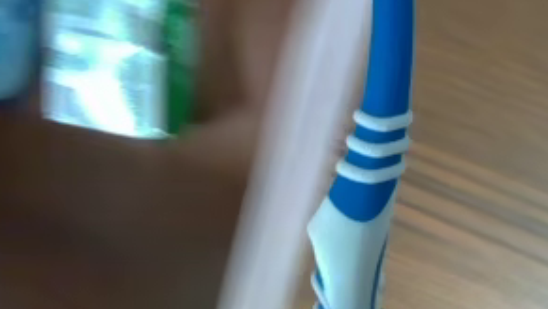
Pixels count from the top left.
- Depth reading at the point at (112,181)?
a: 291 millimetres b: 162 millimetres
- a
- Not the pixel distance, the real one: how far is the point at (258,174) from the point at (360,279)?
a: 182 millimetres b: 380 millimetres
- a
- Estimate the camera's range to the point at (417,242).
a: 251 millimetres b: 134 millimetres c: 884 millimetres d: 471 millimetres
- a
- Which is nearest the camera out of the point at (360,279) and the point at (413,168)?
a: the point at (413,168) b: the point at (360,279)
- b
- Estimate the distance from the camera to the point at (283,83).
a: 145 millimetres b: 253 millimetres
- b
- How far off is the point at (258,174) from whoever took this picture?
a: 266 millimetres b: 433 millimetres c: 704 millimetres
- a
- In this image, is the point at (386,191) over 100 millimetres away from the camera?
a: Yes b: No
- b
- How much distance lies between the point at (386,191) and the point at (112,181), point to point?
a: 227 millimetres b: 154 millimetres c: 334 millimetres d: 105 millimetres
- a
